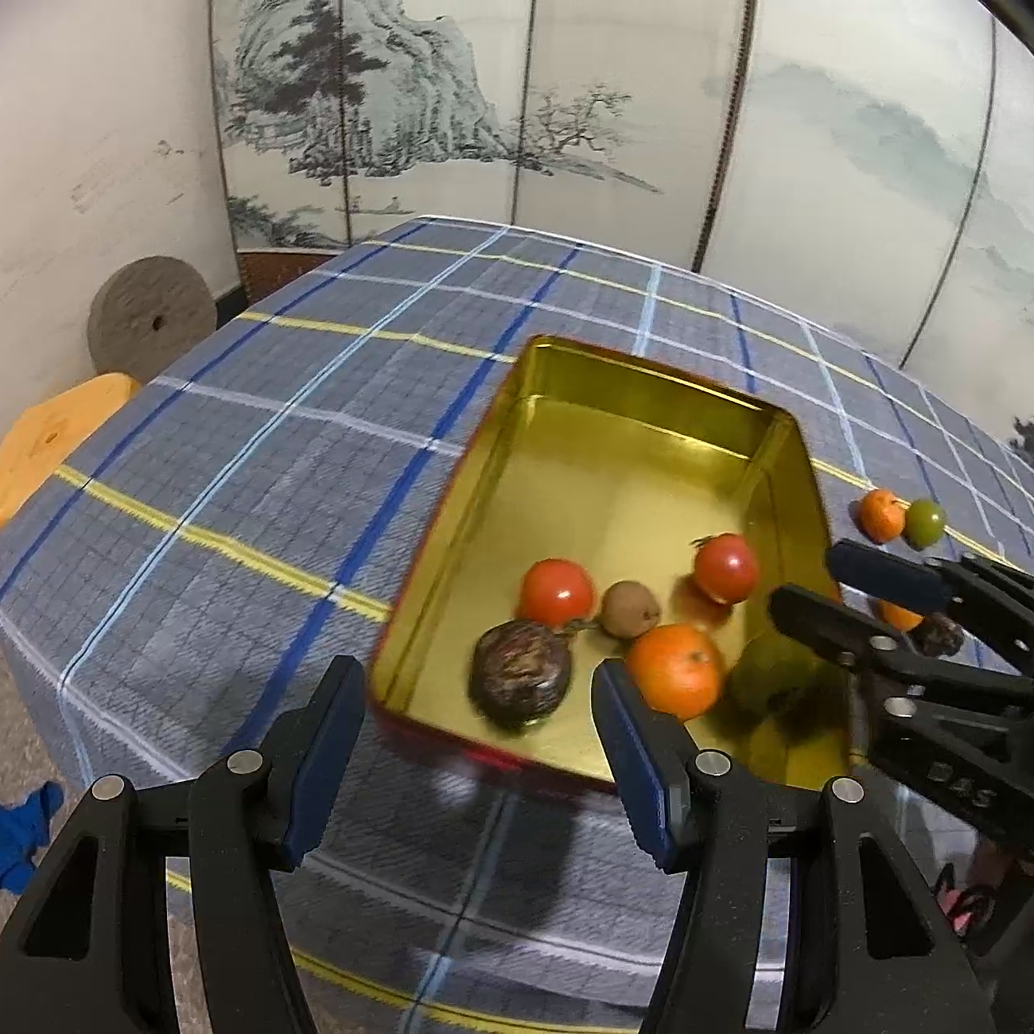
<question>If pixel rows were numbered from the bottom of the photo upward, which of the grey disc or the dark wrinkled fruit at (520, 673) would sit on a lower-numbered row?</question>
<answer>The dark wrinkled fruit</answer>
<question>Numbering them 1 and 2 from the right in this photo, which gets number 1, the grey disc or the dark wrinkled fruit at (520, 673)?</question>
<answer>The dark wrinkled fruit</answer>
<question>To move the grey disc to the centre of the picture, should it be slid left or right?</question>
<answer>Right</answer>
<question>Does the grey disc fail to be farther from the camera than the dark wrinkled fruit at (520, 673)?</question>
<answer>No</answer>
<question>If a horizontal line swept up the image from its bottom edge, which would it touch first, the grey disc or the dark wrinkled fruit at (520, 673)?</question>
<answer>The dark wrinkled fruit</answer>
